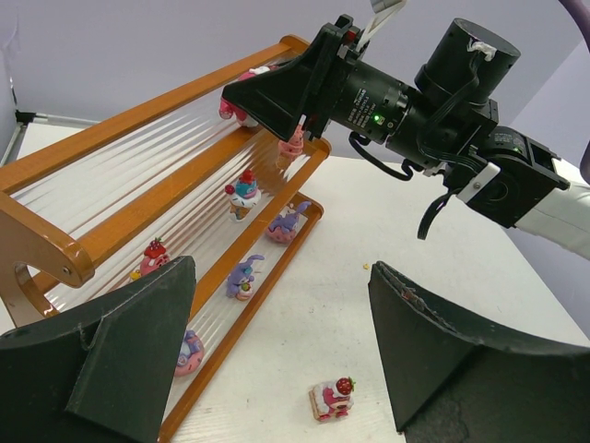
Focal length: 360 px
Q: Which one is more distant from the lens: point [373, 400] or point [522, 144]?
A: point [373, 400]
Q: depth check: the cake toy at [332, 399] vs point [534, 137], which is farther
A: point [534, 137]
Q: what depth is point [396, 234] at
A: 0.814 m
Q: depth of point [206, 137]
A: 0.353 m
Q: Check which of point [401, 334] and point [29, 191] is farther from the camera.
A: point [29, 191]
